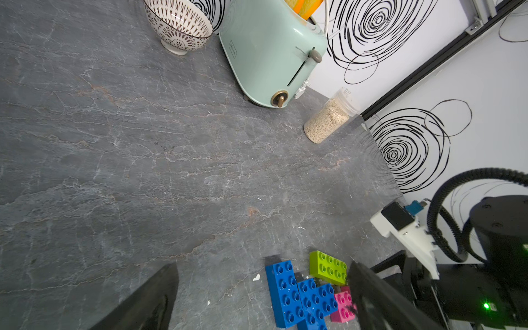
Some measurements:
Measured along the approach axis, the fingertips are short of the blue bricks near (296, 298) by 75 millimetres.
To grasp the blue bricks near (296, 298), the jaws have to slide right.
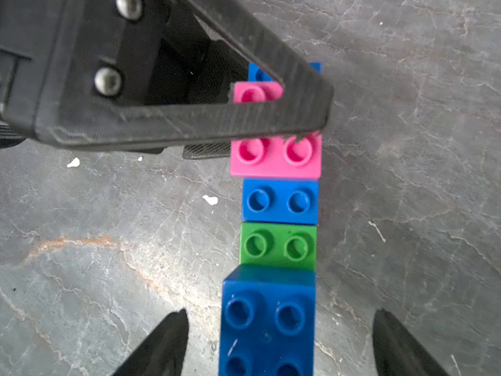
Measured along the approach axis, the fingertips are short of the blue toy block near (277, 200) by 25 millimetres.
